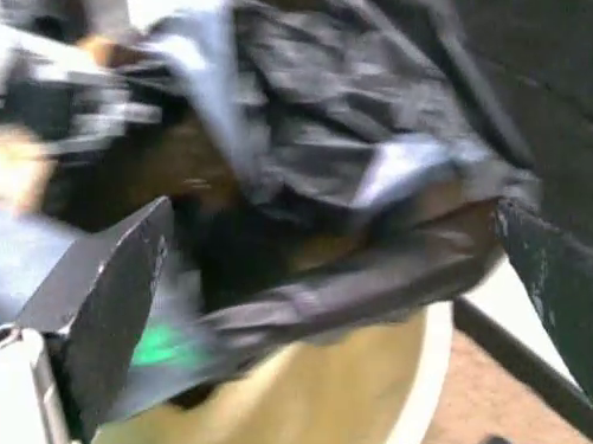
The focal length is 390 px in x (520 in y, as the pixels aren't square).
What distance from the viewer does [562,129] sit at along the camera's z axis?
0.366m

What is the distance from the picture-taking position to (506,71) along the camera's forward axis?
37.9cm

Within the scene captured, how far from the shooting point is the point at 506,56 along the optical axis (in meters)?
0.374

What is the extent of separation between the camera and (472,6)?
0.373m

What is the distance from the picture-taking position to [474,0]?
37.1cm

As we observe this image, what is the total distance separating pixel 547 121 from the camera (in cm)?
37.3

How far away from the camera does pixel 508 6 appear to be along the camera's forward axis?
1.172 feet
